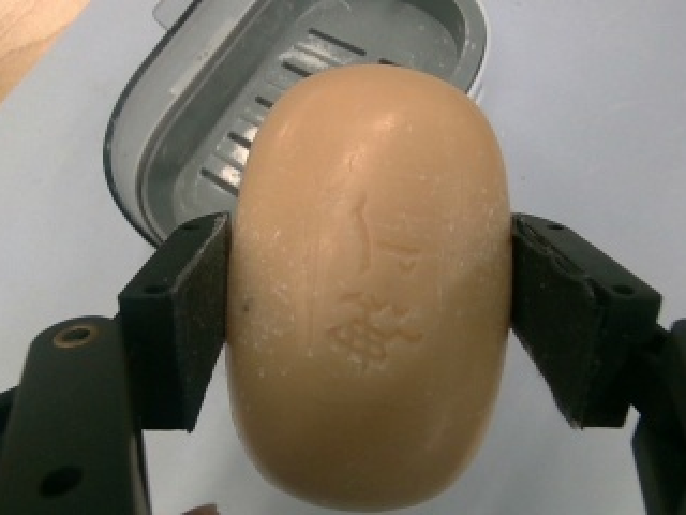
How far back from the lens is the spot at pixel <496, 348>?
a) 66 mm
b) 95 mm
b) 95 mm
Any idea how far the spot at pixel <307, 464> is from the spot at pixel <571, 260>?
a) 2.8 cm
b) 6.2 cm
b) 6.2 cm
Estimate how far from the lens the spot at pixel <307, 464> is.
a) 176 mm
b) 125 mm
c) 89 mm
c) 89 mm
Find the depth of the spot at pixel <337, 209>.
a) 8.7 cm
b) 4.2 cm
a) 8.7 cm
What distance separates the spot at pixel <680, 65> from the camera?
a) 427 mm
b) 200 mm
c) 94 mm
b) 200 mm
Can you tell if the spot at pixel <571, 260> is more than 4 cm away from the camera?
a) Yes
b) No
a) Yes
